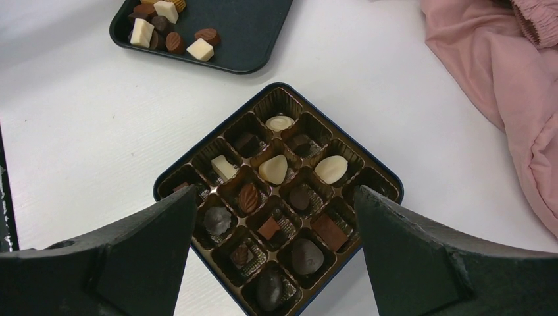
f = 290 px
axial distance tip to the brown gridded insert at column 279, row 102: 17.5 cm
